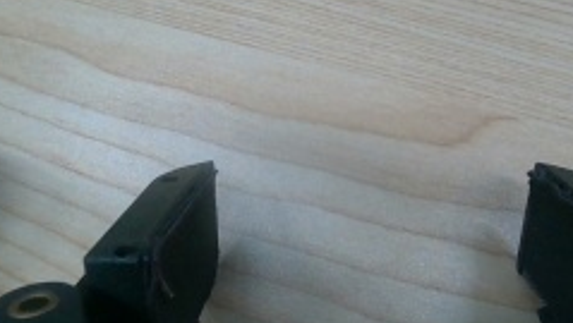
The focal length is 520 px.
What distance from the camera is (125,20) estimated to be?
147mm

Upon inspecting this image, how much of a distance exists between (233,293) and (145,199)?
0.110ft

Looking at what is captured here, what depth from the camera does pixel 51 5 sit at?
151 mm

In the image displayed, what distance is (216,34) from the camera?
14.2 cm

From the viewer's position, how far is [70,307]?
0.062m

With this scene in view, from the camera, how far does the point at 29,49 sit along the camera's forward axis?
0.468ft

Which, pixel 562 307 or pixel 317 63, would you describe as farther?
pixel 317 63

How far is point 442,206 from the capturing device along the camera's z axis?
4.39 inches

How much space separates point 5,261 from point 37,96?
0.044m

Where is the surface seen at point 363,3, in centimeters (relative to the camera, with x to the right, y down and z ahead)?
(2.2, -4.4, 14.6)

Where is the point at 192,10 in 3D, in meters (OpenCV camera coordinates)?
(-0.026, -0.042, 0.148)

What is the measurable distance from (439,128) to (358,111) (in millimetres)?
20

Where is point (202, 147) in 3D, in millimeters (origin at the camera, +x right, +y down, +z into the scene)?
(-19, -3, 123)

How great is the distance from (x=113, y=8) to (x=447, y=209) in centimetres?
10.5

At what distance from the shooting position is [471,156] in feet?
0.387

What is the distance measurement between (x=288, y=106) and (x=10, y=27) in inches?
3.21

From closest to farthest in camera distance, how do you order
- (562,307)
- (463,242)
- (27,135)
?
(562,307)
(463,242)
(27,135)

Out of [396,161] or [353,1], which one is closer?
[396,161]

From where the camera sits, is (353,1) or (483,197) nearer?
(483,197)

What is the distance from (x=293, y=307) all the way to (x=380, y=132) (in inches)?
1.82

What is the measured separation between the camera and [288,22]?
14.3cm

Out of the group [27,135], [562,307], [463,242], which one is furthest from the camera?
[27,135]

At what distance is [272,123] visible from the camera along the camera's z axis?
0.413ft
